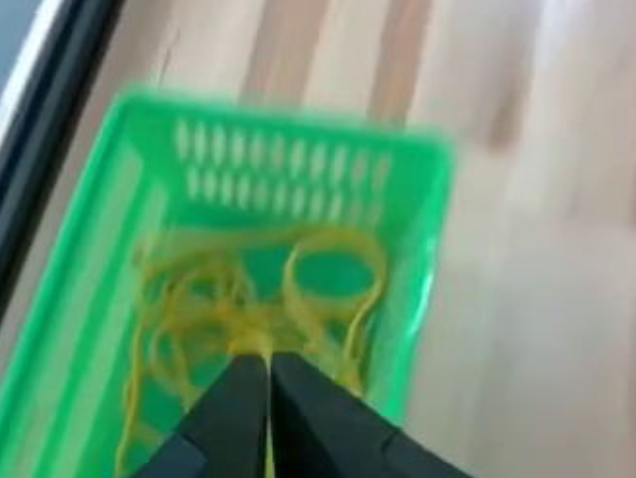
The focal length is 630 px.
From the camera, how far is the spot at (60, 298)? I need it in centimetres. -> about 18.9 centimetres
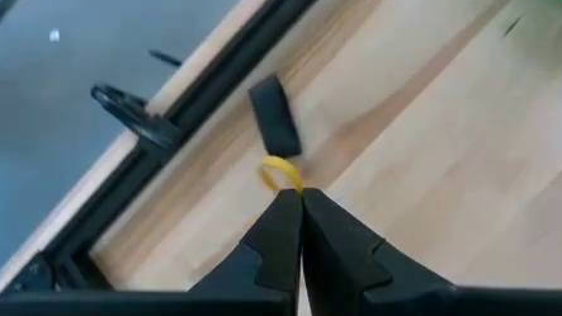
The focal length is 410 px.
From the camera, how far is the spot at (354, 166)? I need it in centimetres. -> about 26.7 centimetres
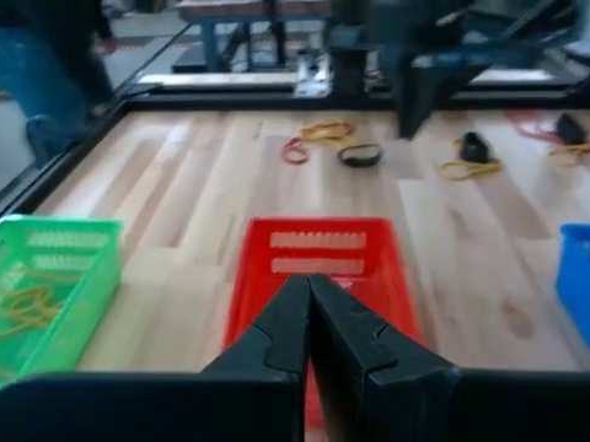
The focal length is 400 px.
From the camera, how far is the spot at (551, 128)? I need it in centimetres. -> about 56.7 centimetres
